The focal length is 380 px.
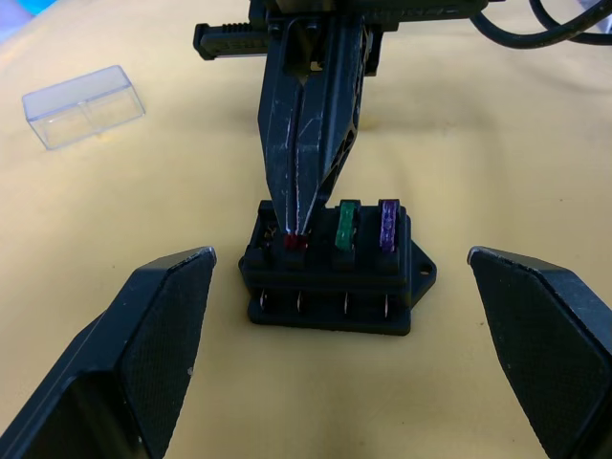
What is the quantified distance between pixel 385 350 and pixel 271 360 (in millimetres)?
42

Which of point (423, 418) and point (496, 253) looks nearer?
point (496, 253)

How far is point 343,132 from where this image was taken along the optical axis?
0.118m

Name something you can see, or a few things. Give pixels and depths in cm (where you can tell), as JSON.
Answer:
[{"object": "clear cover", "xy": [85, 106]}, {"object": "red fuse", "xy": [294, 243], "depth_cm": 13.1}]

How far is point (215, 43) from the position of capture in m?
0.162

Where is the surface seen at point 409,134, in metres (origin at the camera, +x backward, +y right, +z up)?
(-0.211, 0.058, 0.053)

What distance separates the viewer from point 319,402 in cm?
12.7

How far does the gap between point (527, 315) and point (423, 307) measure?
0.071 m

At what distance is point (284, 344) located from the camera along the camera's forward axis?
0.467ft

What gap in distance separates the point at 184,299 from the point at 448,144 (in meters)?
0.172

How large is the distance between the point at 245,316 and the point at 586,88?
24.1 cm

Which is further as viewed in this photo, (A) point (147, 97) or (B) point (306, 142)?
(A) point (147, 97)

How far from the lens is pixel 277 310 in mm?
145

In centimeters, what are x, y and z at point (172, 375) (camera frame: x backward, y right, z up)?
(-7.3, -2.6, -2.8)

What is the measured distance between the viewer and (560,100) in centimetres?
22.0

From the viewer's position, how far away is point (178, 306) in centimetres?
7.7

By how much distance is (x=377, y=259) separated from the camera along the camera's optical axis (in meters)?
0.127
